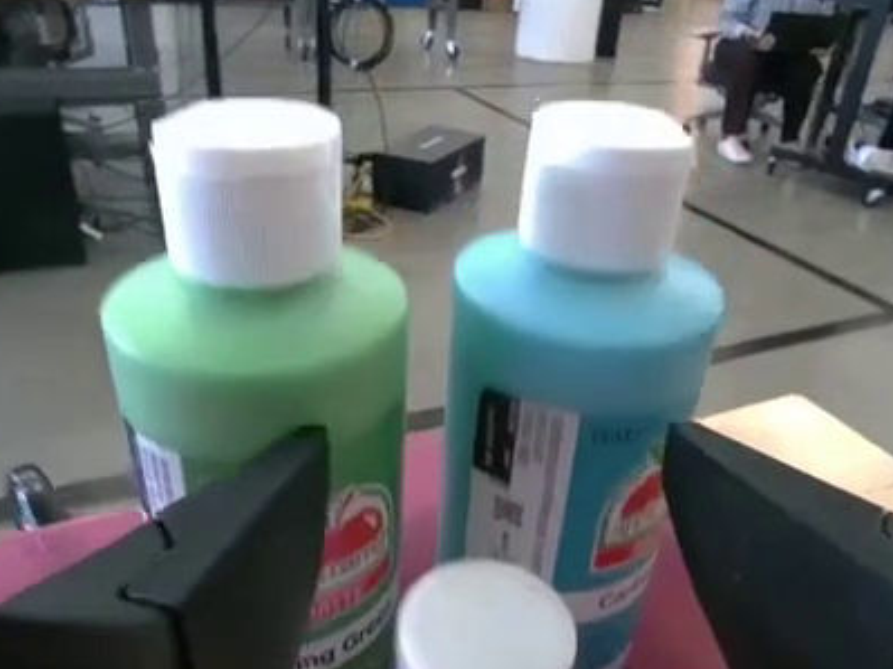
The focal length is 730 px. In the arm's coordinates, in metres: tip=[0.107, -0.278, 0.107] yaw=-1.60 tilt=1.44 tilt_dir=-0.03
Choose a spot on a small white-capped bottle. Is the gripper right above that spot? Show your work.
Small white-capped bottle: pixel (484, 645)
Where the gripper would land: (509, 558)
Offset right in the image ≈ -0.005 m
Offset up in the image ≈ -0.015 m
Image right, in the arm's axes = (cos(yaw), sin(yaw)) = (cos(-1.60), sin(-1.60)) = (-0.029, -1.000)
Image up, in the arm's axes = (-sin(yaw), cos(yaw)) = (1.000, -0.029)
Move = offset right * image right + offset up * image up = -0.005 * (-0.029, -1.000) + (-0.015) * (1.000, -0.029) = (-0.015, 0.005) m
Goal = tip + move = (0.107, -0.278) + (-0.015, 0.005) = (0.092, -0.273) m
Length of the move = sqrt((-0.015)^2 + 0.005^2) = 0.016 m
Lined up (within 0.02 m)? 0.016 < 0.02, so yes
